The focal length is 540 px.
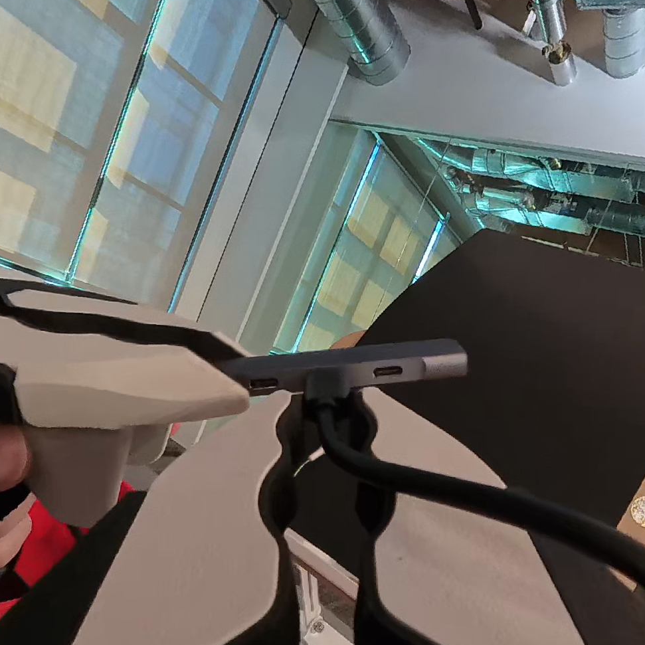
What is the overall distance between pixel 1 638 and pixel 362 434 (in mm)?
76

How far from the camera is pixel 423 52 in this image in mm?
3575

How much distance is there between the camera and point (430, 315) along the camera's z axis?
22.34 inches

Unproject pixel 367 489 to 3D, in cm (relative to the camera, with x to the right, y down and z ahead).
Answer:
(0.9, 3.3, 9.9)

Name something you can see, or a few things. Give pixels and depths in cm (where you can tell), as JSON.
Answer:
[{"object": "plugged-in cable", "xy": [510, 507]}, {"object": "hub", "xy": [358, 367], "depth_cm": 15.7}]

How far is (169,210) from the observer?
3.561m

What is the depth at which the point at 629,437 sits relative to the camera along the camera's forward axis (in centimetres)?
41.5

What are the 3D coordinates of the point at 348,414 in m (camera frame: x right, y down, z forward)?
(0.007, 0.025, 0.135)

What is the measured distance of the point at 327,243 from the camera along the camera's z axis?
4.813 metres

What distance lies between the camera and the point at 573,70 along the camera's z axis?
2.937 metres

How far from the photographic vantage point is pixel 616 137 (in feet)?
9.136

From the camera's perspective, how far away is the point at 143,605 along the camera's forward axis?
6.8cm
